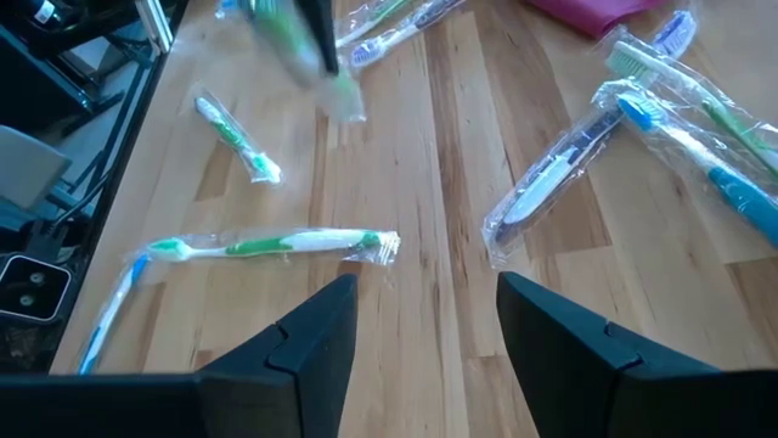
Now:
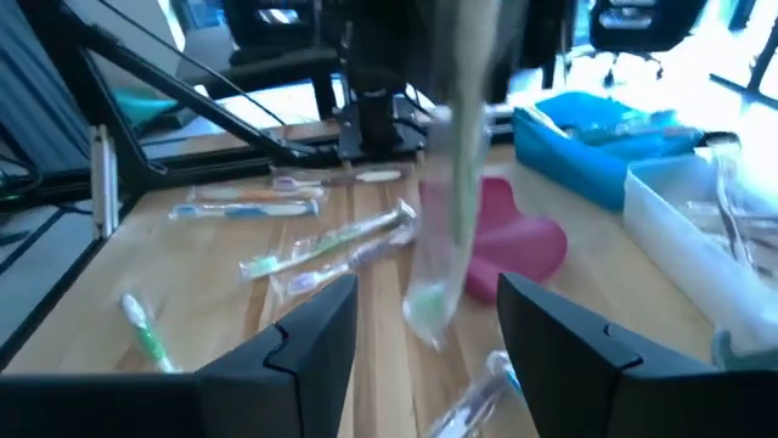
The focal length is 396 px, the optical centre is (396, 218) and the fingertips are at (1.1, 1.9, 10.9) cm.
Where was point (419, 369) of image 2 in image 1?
[511, 119]
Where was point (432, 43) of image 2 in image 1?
out of view
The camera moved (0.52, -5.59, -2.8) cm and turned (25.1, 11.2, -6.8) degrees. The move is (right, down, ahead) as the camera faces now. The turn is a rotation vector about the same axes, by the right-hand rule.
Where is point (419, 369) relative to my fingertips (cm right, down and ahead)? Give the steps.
Same point in image 1: (511, 119)
Lens distortion: small
Corrected for the turn = (511, 119) rotated by (-25.1, -11.2, 6.8) degrees = (429, 305)
Parallax in y = 305 - 369 = -64 px
Pixels from centre = 305 - 218 = 87 px
Depth = (focal length * move down - pixels from centre * move ahead) / parallax = (396 * (-5.59) - 87 * (-2.8)) / (-64) = (-2213.64 - (-243.6)) / (-64) = -1970.04 / (-64) = 30.8 cm
Right of the camera = (x - centre x) * depth / focal length = (419 - 396) * 30.8 / 396 = 1.8 cm
Down from the camera = (y - centre y) * depth / focal length = (369 - 218) * 30.8 / 396 = 11.7 cm
From the fingertips = (right, down, depth) - fingertips = (1.8, 11.7, 30.8) - (1.1, 1.9, 10.9) = (0.7, 9.8, 19.9) cm
Would the fingertips close on that exact spot? no
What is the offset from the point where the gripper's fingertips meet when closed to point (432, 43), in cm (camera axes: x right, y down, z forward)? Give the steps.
Same point in image 1: out of view, so can't triangulate
Estimated depth ≈ 9.1 cm
Right of the camera = (x - centre x) * depth / focal length = (432 - 396) * 9.1 / 396 = 0.8 cm
Down from the camera = (y - centre y) * depth / focal length = (43 - 218) * 9.1 / 396 = -4.0 cm
From the fingertips = (right, down, depth) - fingertips = (0.8, -4.0, 9.1) - (1.1, 1.9, 10.9) = (-0.3, -5.9, -1.8) cm
Would the fingertips close on that exact spot? no
